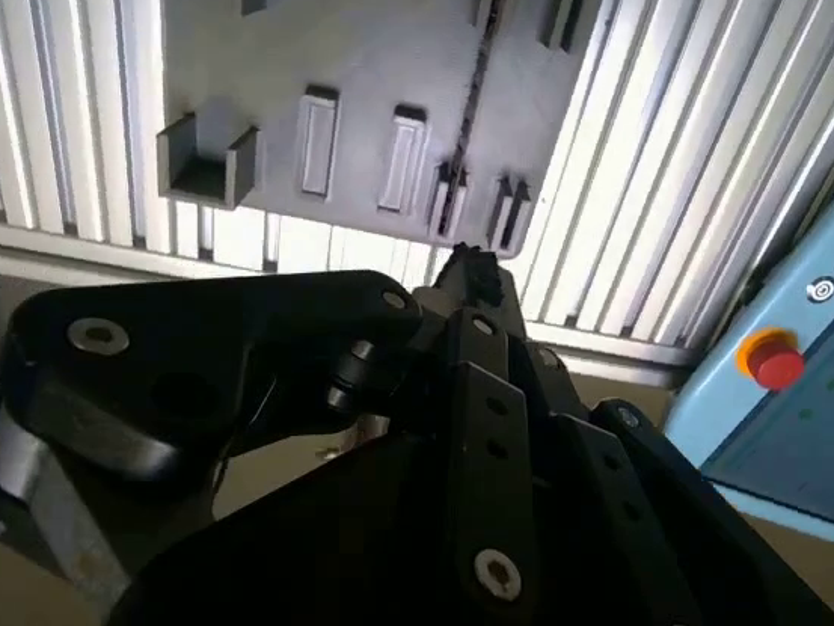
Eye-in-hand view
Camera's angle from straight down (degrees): 33
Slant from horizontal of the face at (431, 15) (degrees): 2
